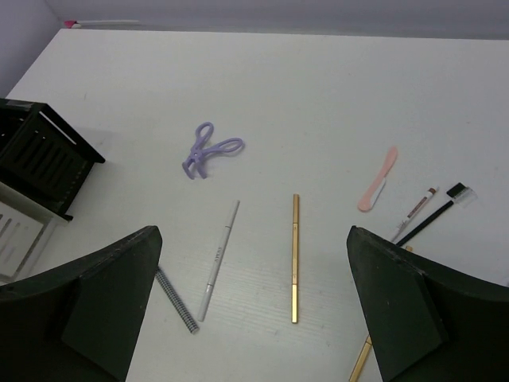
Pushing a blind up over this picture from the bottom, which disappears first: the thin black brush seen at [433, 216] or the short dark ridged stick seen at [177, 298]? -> the short dark ridged stick
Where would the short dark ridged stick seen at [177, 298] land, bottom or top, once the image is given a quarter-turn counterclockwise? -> bottom
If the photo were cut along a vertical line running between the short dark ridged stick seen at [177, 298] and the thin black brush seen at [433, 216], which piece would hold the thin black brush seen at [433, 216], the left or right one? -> right
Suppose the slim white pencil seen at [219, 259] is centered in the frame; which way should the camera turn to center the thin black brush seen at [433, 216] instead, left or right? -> right
